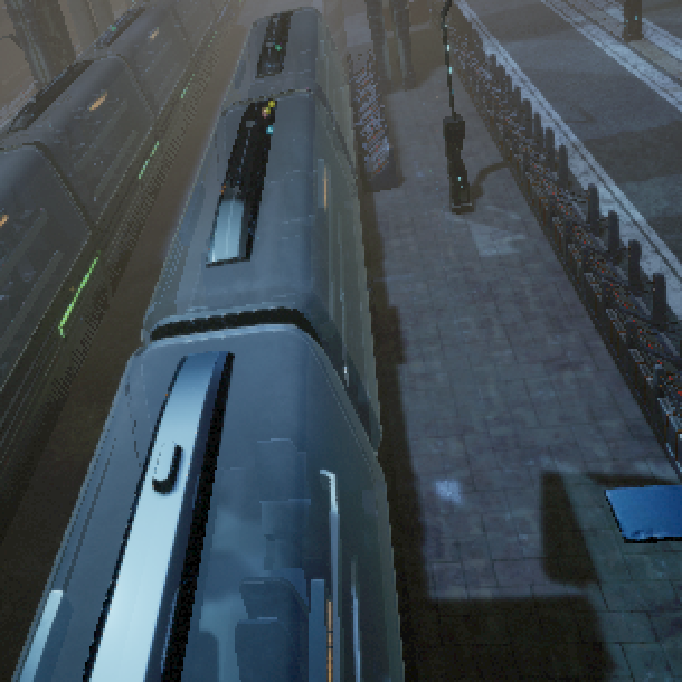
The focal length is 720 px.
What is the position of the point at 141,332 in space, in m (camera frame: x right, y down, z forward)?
(-5.58, -0.28, 19.25)

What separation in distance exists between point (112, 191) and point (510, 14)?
2246cm

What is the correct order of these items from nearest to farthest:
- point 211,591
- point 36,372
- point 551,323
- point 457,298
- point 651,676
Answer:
point 211,591
point 651,676
point 36,372
point 551,323
point 457,298

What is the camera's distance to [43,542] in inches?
541

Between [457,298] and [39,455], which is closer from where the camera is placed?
[39,455]

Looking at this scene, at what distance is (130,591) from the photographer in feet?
16.3

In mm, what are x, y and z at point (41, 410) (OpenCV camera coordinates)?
(-6240, 1436, 14141)

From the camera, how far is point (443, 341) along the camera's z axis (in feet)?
50.0

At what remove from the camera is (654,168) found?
64.0ft

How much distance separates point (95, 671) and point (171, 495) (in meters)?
1.42

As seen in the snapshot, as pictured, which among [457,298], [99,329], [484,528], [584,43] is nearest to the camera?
[484,528]

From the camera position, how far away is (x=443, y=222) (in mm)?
19111

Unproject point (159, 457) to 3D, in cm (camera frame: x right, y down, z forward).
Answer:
(-152, 95, 584)

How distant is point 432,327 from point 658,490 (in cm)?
1107

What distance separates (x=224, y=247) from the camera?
9.10 meters

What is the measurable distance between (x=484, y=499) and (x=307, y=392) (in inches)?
183

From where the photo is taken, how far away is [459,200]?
1904cm

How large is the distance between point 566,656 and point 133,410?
33.9 ft

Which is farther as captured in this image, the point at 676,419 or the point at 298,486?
the point at 676,419

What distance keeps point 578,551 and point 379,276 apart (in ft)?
26.8

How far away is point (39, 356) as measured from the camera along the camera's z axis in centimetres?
1410

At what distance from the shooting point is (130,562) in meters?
5.16

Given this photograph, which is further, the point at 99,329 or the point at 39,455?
the point at 99,329
